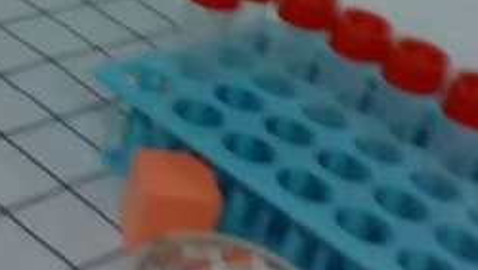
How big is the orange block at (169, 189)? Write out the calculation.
Real size ≈ 3.6 cm
Edges: (123, 203), (213, 177)
Size in pixels = √((213 − 123)² + (203 − 177)²) = 94 px
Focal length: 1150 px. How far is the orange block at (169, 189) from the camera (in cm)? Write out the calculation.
Depth = focal length × real size ÷ size in pixels = 1150 × 3.6 ÷ 94 = 44.0 cm
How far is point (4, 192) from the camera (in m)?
0.451
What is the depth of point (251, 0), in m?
0.516
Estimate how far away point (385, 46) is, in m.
0.464
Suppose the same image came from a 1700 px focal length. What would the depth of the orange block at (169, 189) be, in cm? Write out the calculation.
Depth = focal length × real size ÷ size in pixels = 1700 × 3.6 ÷ 94 = 65.1 cm
